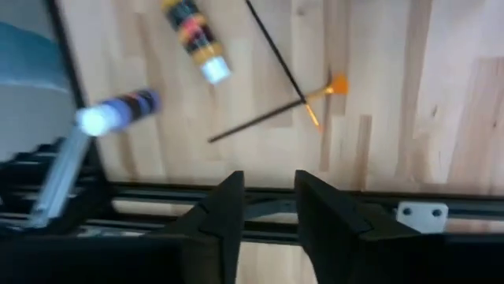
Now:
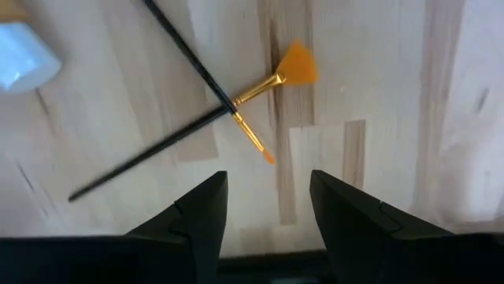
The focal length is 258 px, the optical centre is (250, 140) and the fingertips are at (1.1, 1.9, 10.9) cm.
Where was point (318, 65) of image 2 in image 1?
[350, 85]
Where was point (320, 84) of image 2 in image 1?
[350, 95]
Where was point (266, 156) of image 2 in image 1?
[318, 128]
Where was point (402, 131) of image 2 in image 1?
[391, 123]
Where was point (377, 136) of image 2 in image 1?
[378, 124]
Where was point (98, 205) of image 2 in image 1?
[222, 148]
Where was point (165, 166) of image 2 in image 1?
[263, 129]
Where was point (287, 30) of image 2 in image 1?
[336, 66]
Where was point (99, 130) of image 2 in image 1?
[234, 106]
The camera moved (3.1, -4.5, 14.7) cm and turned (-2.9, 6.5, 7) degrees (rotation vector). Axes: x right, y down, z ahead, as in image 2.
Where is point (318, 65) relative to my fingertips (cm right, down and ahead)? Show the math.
In image 1: (350, 85)
Lens distortion: small
Corrected for the turn = (350, 85) rotated by (2.9, -6.5, -7) degrees = (311, 64)
Disparity in x = 311 − 318 = -7 px, too small to triangulate
Depth by eye ≈ 13.3 cm
Right of the camera = (x − centre x) × depth / focal length = (318 − 250) × 13.3 / 258 = 3.5 cm
Down from the camera = (y − centre y) × depth / focal length = (65 − 140) × 13.3 / 258 = -3.9 cm
From the fingertips = (right, down, depth) − fingertips = (3.5, -3.9, 13.3) − (1.1, 1.9, 10.9) = (2.4, -5.8, 2.4) cm
Between the fingers? no
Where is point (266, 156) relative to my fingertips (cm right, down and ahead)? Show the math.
In image 1: (318, 128)
Lens distortion: small
Corrected for the turn = (318, 128) rotated by (2.9, -6.5, -7) degrees = (285, 109)
Disparity in y = 109 − 156 = -47 px
Pixels from centre = 109 − 140 = -31 px
Depth = (focal length × move down − pixels from centre × move ahead) / disparity = (258 × (-4.5) − (-31) × 14.7) / (-47) = (-1161 − (-455.7)) / (-47) = -705.3 / (-47) = 15.0 cm
Right of the camera = (x − centre x) × depth / focal length = (266 − 250) × 15.0 / 258 = 0.9 cm
Down from the camera = (y − centre y) × depth / focal length = (156 − 140) × 15.0 / 258 = 0.9 cm
From the fingertips = (right, down, depth) − fingertips = (0.9, 0.9, 15.0) − (1.1, 1.9, 10.9) = (-0.2, -1.0, 4.1) cm
Between the fingers? no
